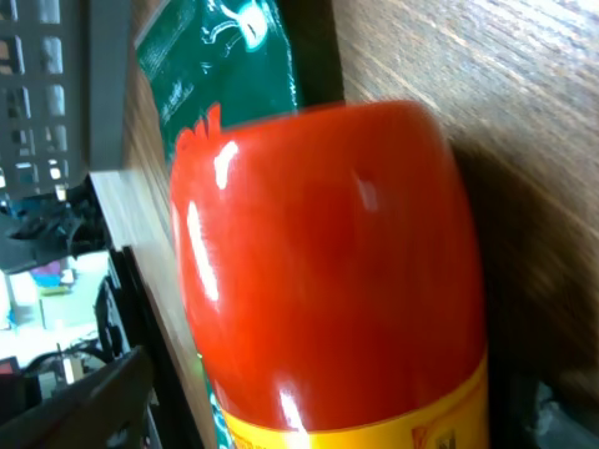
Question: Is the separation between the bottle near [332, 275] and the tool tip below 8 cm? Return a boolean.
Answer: True

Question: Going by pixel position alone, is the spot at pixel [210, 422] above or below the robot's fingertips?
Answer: Below

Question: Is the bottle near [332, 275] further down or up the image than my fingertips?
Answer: Up

